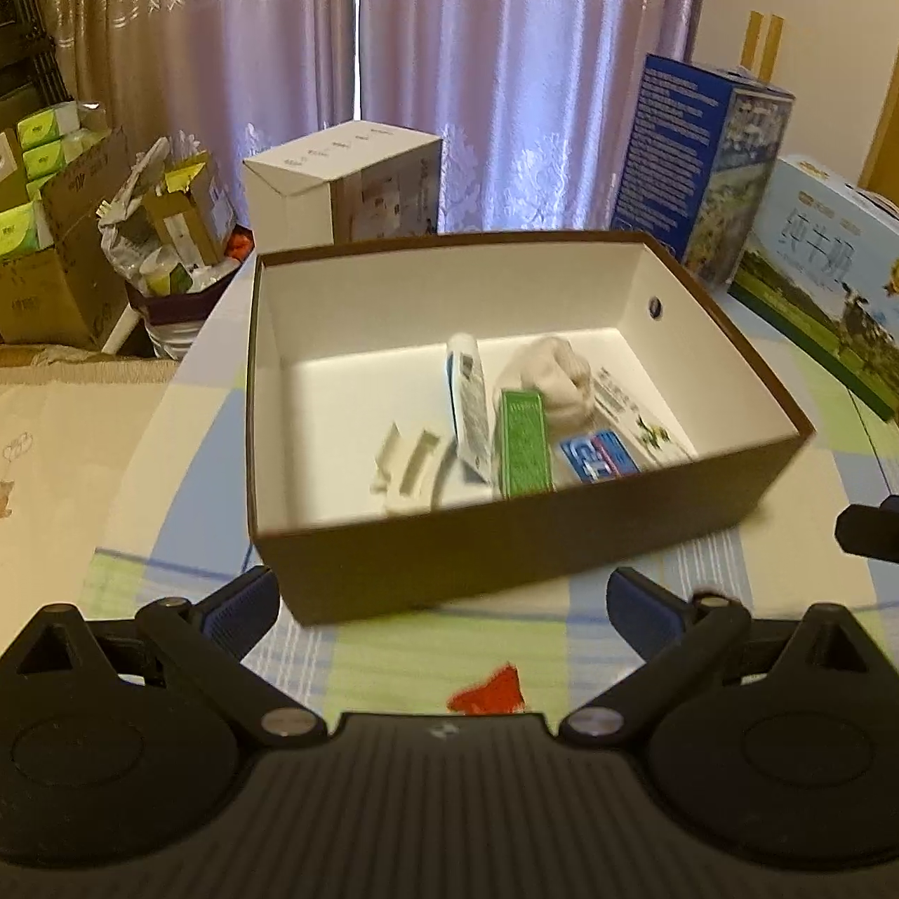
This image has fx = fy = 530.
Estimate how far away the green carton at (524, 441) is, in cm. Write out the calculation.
Physical span ~ 3.5 cm
Edge pixels: (494, 444), (547, 440)
Span in pixels = sqrt((547 - 494)**2 + (444 - 440)**2) = 53 px
Depth = focal length * physical span / span in pixels = 530 * 3.5 / 53 = 35.0 cm
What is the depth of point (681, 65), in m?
0.328
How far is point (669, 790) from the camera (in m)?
0.045
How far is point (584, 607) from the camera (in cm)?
32.6
